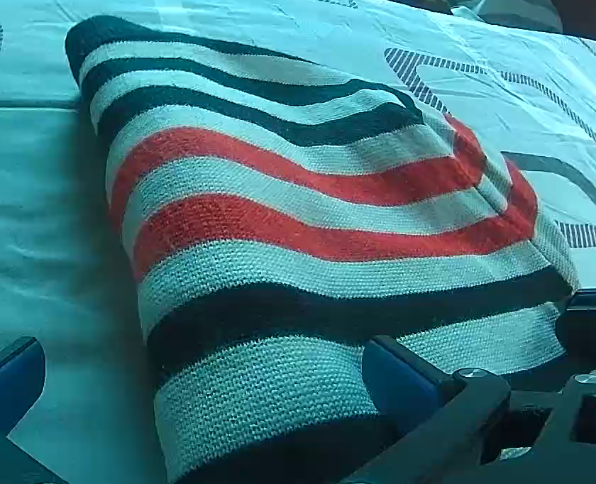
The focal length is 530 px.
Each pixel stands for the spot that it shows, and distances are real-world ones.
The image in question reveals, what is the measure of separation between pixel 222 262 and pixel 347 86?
0.17m

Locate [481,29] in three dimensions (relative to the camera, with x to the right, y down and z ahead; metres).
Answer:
(0.252, -0.272, 0.633)

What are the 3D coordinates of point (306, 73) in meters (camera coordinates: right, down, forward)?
(0.007, -0.092, 0.282)

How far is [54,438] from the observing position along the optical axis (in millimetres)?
157

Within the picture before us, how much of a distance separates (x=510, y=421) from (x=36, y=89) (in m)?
0.29

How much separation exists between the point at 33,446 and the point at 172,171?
106 millimetres

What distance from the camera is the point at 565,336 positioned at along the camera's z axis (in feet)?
0.72

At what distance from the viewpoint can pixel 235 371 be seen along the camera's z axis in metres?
0.13

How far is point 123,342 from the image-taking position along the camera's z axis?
0.19m

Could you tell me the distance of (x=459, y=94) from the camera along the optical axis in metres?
0.45

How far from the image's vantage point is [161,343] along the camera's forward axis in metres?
0.14

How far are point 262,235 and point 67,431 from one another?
0.307 feet

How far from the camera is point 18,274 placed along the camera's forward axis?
19.2cm

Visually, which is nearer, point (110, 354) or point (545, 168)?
point (110, 354)

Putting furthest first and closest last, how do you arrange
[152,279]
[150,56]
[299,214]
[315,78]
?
[315,78] > [150,56] > [299,214] > [152,279]

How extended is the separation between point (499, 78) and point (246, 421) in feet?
1.67

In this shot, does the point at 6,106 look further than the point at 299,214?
Yes

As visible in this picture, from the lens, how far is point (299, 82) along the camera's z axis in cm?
27.5

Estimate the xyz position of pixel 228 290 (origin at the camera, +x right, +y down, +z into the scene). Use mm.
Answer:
(-19, 14, 147)

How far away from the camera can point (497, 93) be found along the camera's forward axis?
484 mm

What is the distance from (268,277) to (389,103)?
0.513 feet

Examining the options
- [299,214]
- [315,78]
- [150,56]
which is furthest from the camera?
[315,78]
